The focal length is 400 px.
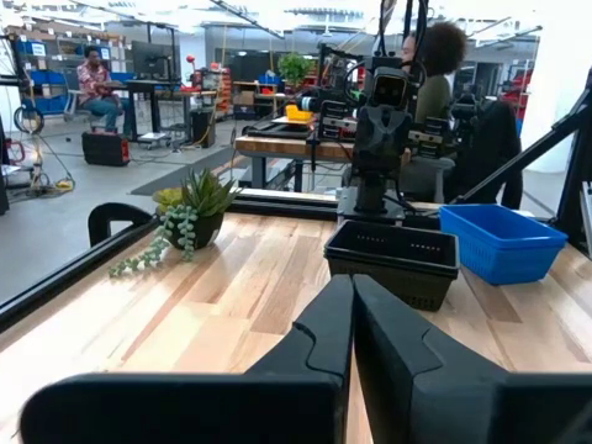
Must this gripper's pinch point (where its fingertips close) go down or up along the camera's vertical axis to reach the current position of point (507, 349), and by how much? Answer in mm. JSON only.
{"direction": "down", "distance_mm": 110}

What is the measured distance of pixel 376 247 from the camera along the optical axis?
557 mm

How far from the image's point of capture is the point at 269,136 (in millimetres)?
1900

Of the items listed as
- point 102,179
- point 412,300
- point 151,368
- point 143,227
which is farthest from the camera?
point 102,179

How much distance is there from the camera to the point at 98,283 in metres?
0.494

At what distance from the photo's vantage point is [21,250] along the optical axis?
2451mm

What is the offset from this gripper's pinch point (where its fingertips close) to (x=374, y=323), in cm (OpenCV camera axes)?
(-0.2, 0.0, -3.1)

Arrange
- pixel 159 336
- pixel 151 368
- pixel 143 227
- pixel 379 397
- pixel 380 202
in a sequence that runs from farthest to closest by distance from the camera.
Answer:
pixel 380 202, pixel 143 227, pixel 159 336, pixel 151 368, pixel 379 397

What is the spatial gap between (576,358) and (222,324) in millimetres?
362

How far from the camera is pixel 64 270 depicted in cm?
49.6

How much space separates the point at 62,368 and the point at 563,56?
4378 millimetres

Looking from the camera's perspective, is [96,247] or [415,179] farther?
[415,179]

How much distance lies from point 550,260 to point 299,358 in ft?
1.882

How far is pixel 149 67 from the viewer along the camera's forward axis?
469.3 cm

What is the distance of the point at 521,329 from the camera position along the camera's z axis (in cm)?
42.6

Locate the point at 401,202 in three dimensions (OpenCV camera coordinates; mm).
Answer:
(206, -37, 764)

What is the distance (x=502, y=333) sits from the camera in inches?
16.54

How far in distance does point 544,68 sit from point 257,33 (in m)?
3.034

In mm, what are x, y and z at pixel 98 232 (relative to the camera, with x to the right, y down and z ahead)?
(-324, 17, 677)

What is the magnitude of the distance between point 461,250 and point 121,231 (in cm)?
51.7

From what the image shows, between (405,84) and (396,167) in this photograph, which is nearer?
(405,84)

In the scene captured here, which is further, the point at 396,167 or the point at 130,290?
the point at 396,167

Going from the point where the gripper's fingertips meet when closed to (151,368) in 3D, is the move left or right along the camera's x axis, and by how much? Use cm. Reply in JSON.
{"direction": "left", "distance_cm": 14.1}

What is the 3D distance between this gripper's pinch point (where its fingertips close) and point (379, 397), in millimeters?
35

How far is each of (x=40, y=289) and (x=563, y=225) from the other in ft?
2.620

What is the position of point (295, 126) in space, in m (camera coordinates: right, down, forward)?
(0.002, -0.495, 2.079)

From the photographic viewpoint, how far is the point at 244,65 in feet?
15.488
